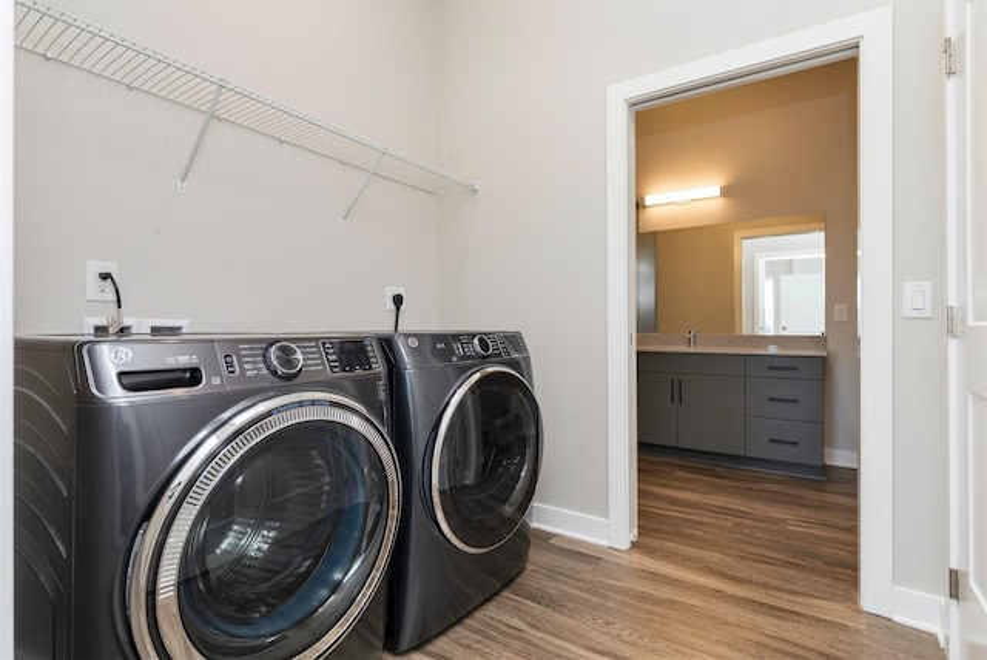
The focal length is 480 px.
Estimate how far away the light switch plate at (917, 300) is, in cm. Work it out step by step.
Edges: (917, 281), (917, 319)
Real span ~ 11.5 cm
Span in pixels = 319 - 281 = 38 px
Depth = focal length * real span / span in pixels = 480 * 11.5 / 38 = 145.3 cm
